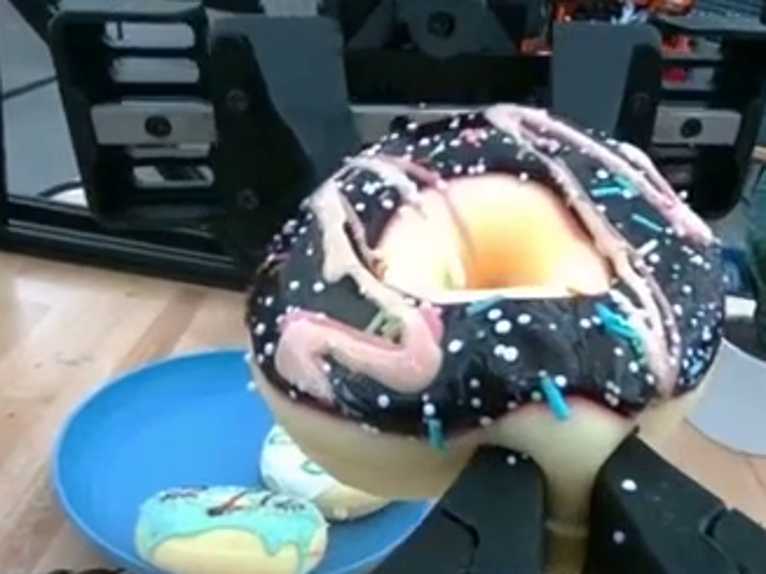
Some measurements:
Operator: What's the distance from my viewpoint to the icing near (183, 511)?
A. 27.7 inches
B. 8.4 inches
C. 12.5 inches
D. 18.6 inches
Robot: C
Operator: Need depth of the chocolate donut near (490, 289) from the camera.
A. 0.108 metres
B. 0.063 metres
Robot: A
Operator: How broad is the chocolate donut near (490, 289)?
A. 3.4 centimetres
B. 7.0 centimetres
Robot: B
